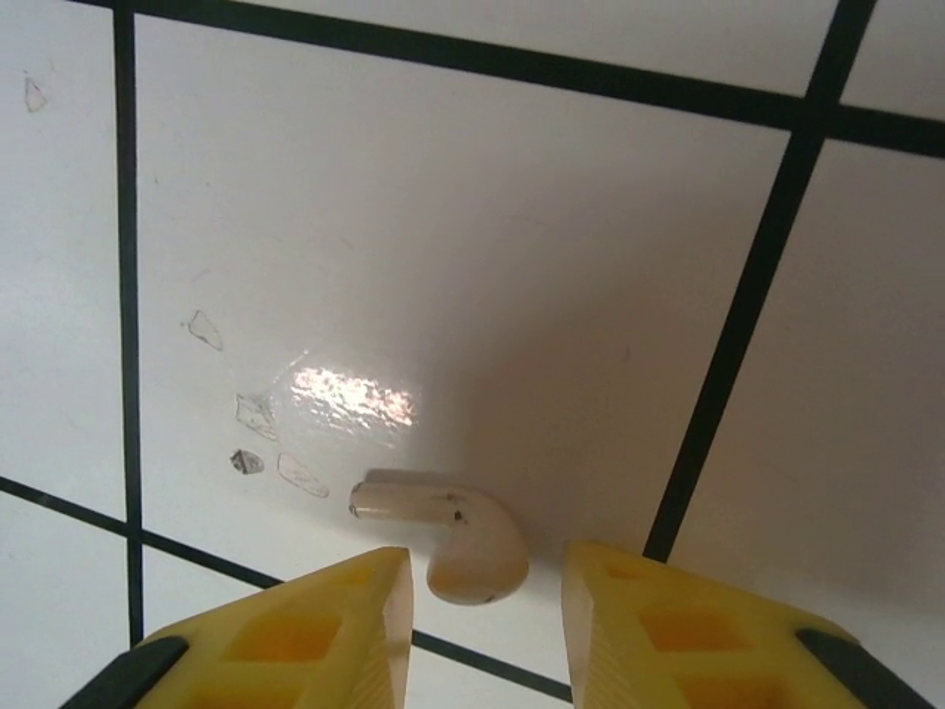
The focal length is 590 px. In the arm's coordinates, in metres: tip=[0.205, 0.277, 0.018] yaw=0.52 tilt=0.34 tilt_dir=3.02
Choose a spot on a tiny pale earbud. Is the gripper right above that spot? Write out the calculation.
Tiny pale earbud: pixel (480, 564)
Spot straight below the gripper: (487, 570)
Offset right in the picture ≈ -0.001 m
Offset up in the picture ≈ 0.000 m
Picture right, in the arm's axes = (cos(yaw), sin(yaw)) = (cos(0.52), sin(0.52)) = (0.868, 0.497)
Picture up, in the arm's axes = (-sin(yaw), cos(yaw)) = (-0.497, 0.868)
Move = offset right * picture right + offset up * picture up = -0.001 * (0.868, 0.497) + 0.000 * (-0.497, 0.868) = (-0.001, 0.000) m
Target = tip + move = (0.205, 0.277) + (-0.001, 0.000) = (0.204, 0.277) m
Distance to move = sqrt((-0.001)^2 + 0.000^2) = 0.001 m
Lined up (within 0.02 m)? 0.001 < 0.02, so yes
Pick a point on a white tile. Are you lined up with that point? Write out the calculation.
White tile: pixel (61, 365)
Spot straight below the gripper: (487, 570)
Offset right in the picture ≈ -0.086 m
Offset up in the picture ≈ 0.029 m
Picture right, in the arm's axes = (cos(yaw), sin(yaw)) = (cos(0.52), sin(0.52)) = (0.868, 0.497)
Picture up, in the arm's axes = (-sin(yaw), cos(yaw)) = (-0.497, 0.868)
Move = offset right * picture right + offset up * picture up = -0.086 * (0.868, 0.497) + 0.029 * (-0.497, 0.868) = (-0.089, -0.018) m
Target = tip + move = (0.205, 0.277) + (-0.089, -0.018) = (0.116, 0.259) m
Distance to move = sqrt((-0.089)^2 + (-0.018)^2) = 0.091 m
Lined up (within 0.02 m)? 0.091 >= 0.02, so no
